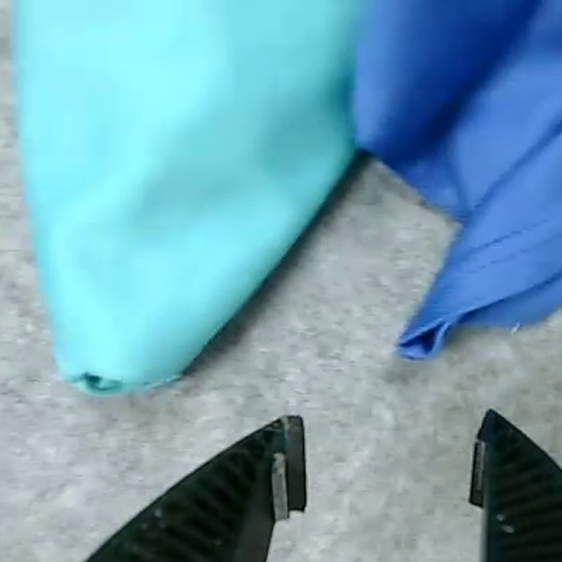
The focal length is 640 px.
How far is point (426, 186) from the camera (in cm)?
19.4
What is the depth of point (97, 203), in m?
0.17
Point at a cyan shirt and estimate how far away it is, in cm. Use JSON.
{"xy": [165, 183], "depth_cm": 16.9}
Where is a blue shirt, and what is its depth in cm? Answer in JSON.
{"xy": [557, 155], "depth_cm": 17.5}
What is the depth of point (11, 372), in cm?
21.3
